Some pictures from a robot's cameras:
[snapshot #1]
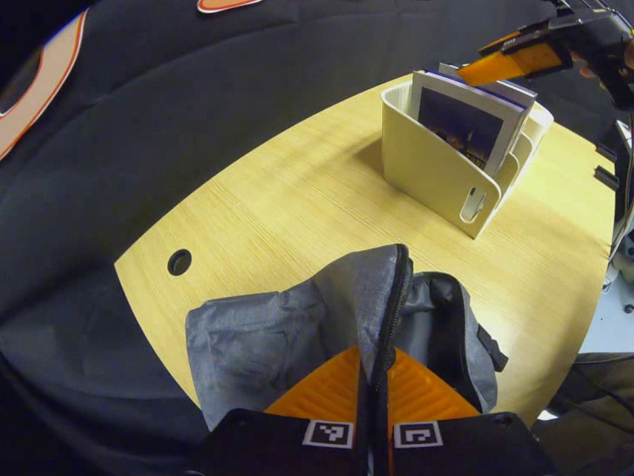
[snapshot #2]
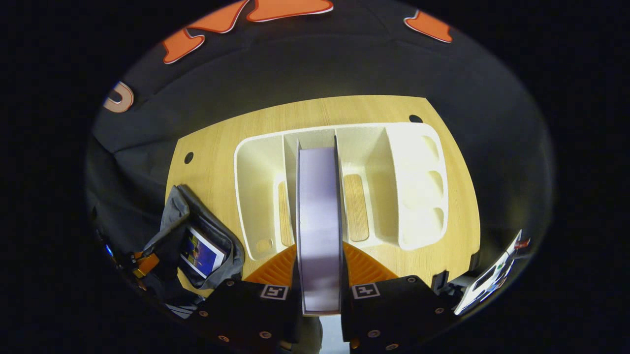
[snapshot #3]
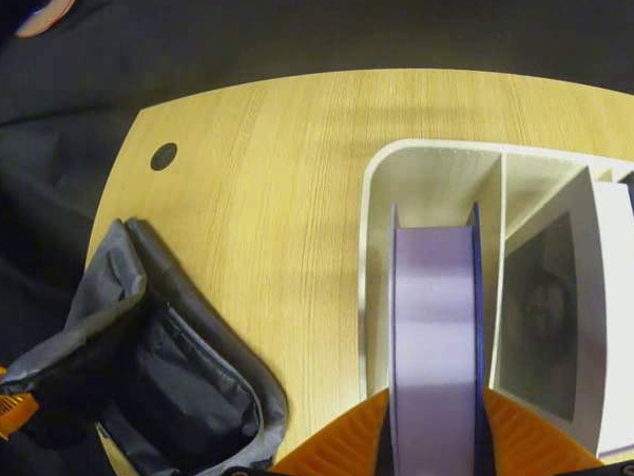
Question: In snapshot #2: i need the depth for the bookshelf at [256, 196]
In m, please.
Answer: Depth: 0.295 m.

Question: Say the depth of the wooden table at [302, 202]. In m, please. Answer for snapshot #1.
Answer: Roughly 0.515 m from the viewpoint.

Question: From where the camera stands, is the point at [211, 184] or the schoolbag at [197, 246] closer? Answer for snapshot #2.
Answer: It looks like the schoolbag at [197, 246] is nearer.

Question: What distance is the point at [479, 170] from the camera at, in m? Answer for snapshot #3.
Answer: It's about 0.213 m away.

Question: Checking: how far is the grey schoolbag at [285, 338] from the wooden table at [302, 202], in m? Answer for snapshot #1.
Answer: It's about 0.285 m.

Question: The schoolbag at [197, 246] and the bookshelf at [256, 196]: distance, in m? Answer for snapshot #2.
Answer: The distance is about 0.297 m.

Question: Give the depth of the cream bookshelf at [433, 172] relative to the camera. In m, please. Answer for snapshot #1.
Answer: That's 0.383 m.

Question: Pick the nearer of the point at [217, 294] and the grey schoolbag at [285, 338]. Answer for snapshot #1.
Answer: Closer: the grey schoolbag at [285, 338]

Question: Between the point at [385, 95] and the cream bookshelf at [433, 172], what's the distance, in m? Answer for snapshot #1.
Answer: I'd say 0.165 m.

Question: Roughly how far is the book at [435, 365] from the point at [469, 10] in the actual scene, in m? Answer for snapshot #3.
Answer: About 0.403 m, straight-line.

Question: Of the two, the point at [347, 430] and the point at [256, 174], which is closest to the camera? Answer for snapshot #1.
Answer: That would be the point at [347, 430].

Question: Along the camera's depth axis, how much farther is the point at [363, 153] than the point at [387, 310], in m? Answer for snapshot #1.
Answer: Around 0.443 m, I think.

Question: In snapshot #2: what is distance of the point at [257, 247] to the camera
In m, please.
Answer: About 0.261 m from the camera.

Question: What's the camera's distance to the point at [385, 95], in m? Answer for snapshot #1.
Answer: I'd say 0.372 m.

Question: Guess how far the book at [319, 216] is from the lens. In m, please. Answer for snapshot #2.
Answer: Depth: 0.114 m.

